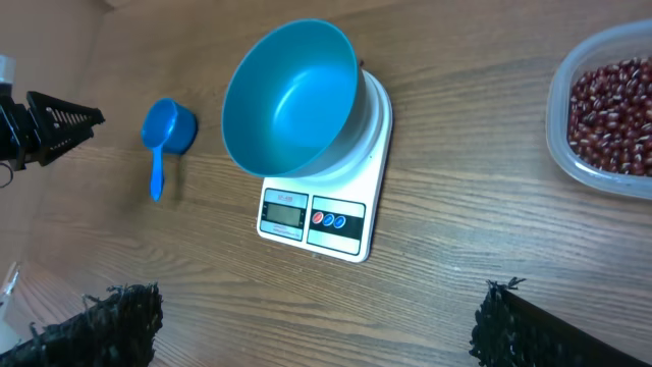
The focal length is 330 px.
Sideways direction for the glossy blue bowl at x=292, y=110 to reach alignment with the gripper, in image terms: right.
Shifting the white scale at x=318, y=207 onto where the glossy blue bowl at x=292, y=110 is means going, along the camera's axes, 3.1 centimetres to the left, 11.5 centimetres up and 2.4 centimetres forward.
